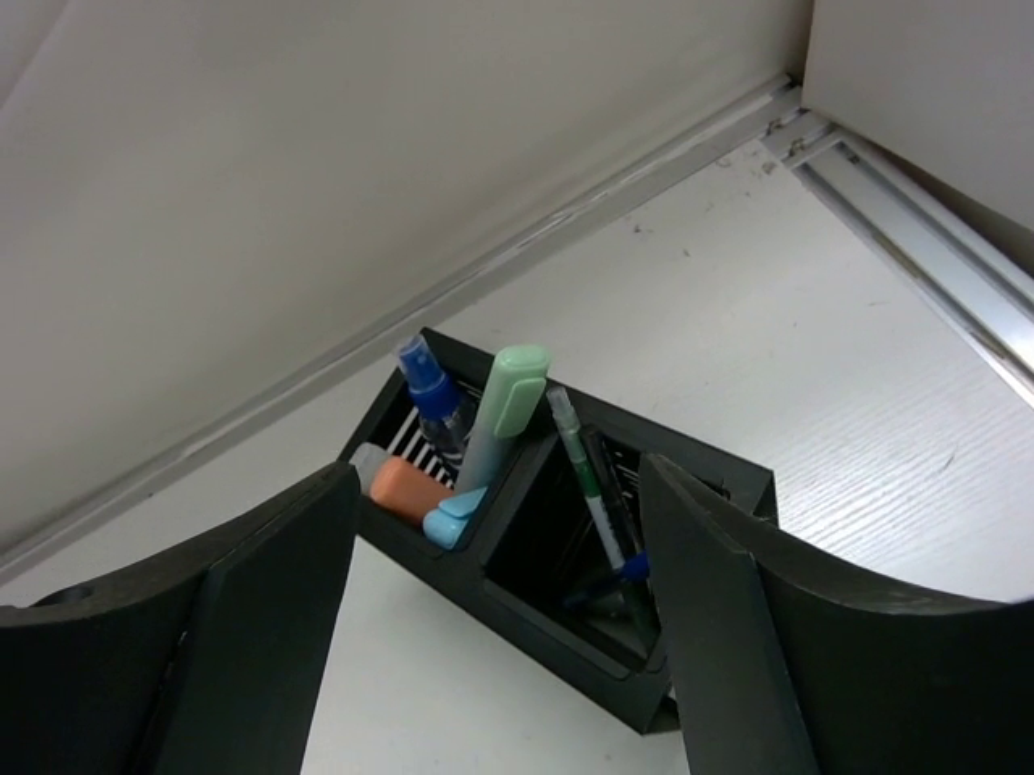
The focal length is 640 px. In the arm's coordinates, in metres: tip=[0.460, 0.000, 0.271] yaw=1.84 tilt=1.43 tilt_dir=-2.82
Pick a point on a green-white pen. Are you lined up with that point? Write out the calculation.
Green-white pen: pixel (585, 477)
Where the gripper would land if lowered vertically: (682, 643)
Offset right in the image ~ -0.013 m
Offset up in the image ~ 0.050 m
Image right, in the arm's axes = (cos(yaw), sin(yaw)) = (cos(1.84), sin(1.84)) = (-0.266, 0.964)
Image up, in the arm's axes = (-sin(yaw), cos(yaw)) = (-0.964, -0.266)
Move = offset right * image right + offset up * image up = -0.013 * (-0.266, 0.964) + 0.050 * (-0.964, -0.266) = (-0.045, -0.026) m
Target = tip + move = (0.460, 0.000) + (-0.045, -0.026) = (0.415, -0.026) m
Distance to move = sqrt((-0.045)**2 + (-0.026)**2) = 0.052 m
Lined up (within 0.02 m)? 0.052 >= 0.02, so no
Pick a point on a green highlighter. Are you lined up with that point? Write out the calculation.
Green highlighter: pixel (504, 412)
Where the gripper would land if lowered vertically: (682, 643)
Offset right in the image ~ -0.036 m
Offset up in the image ~ 0.069 m
Image right, in the arm's axes = (cos(yaw), sin(yaw)) = (cos(1.84), sin(1.84)) = (-0.266, 0.964)
Image up, in the arm's axes = (-sin(yaw), cos(yaw)) = (-0.964, -0.266)
Move = offset right * image right + offset up * image up = -0.036 * (-0.266, 0.964) + 0.069 * (-0.964, -0.266) = (-0.057, -0.053) m
Target = tip + move = (0.460, 0.000) + (-0.057, -0.053) = (0.403, -0.053) m
Distance to move = sqrt((-0.057)**2 + (-0.053)**2) = 0.078 m
Lined up (within 0.02 m)? 0.078 >= 0.02, so no
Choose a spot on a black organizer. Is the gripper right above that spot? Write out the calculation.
Black organizer: pixel (542, 627)
Where the gripper would land if lowered vertically: (682, 643)
Offset right in the image ~ -0.033 m
Offset up in the image ~ -0.012 m, ignoring height (the point only appears above the landing spot because of the viewpoint)
Image right, in the arm's axes = (cos(yaw), sin(yaw)) = (cos(1.84), sin(1.84)) = (-0.266, 0.964)
Image up, in the arm's axes = (-sin(yaw), cos(yaw)) = (-0.964, -0.266)
Move = offset right * image right + offset up * image up = -0.033 * (-0.266, 0.964) + (-0.012) * (-0.964, -0.266) = (0.020, -0.029) m
Target = tip + move = (0.460, 0.000) + (0.020, -0.029) = (0.480, -0.029) m
Distance to move = sqrt(0.020**2 + (-0.029)**2) = 0.035 m
Lined up (within 0.02 m)? 0.035 >= 0.02, so no
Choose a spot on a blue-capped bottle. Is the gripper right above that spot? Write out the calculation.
Blue-capped bottle: pixel (430, 388)
Where the gripper would land if lowered vertically: (682, 643)
Offset right in the image ~ -0.083 m
Offset up in the image ~ 0.102 m
Image right, in the arm's axes = (cos(yaw), sin(yaw)) = (cos(1.84), sin(1.84)) = (-0.266, 0.964)
Image up, in the arm's axes = (-sin(yaw), cos(yaw)) = (-0.964, -0.266)
Move = offset right * image right + offset up * image up = -0.083 * (-0.266, 0.964) + 0.102 * (-0.964, -0.266) = (-0.076, -0.107) m
Target = tip + move = (0.460, 0.000) + (-0.076, -0.107) = (0.384, -0.107) m
Distance to move = sqrt((-0.076)**2 + (-0.107)**2) = 0.131 m
Lined up (within 0.02 m)? 0.131 >= 0.02, so no
